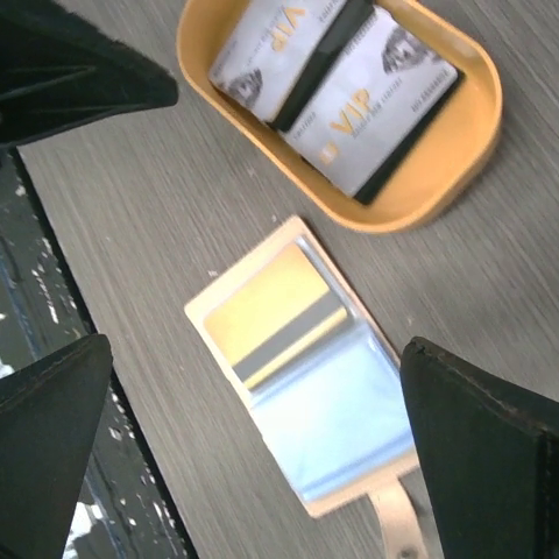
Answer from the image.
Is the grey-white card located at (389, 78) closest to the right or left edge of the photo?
right
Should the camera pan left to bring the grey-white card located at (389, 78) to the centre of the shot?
no
